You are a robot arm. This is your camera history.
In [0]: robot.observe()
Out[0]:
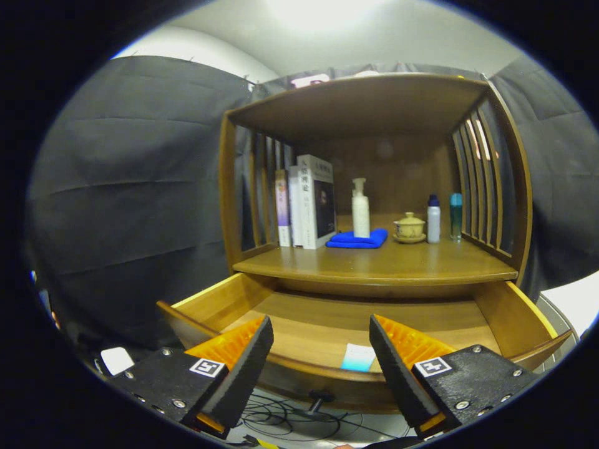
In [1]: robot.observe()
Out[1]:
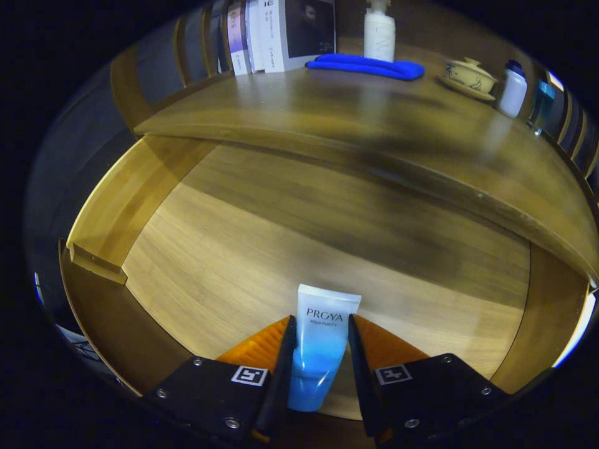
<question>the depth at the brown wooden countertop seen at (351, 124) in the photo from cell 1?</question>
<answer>~78 mm</answer>
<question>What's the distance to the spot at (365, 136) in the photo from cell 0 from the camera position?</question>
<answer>~554 mm</answer>
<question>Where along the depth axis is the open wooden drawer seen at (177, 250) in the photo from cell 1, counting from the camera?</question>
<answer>~180 mm</answer>
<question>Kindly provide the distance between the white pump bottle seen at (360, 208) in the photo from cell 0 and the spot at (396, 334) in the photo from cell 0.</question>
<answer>~428 mm</answer>
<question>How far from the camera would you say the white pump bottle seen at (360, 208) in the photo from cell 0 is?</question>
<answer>~497 mm</answer>
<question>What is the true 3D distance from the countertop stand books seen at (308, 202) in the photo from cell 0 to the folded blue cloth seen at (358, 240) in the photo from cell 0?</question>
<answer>~156 mm</answer>
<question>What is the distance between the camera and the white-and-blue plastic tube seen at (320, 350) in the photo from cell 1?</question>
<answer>~109 mm</answer>
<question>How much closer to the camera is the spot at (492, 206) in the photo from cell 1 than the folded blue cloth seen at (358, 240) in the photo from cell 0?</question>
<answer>411 mm</answer>
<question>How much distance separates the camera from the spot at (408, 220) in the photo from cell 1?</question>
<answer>~166 mm</answer>
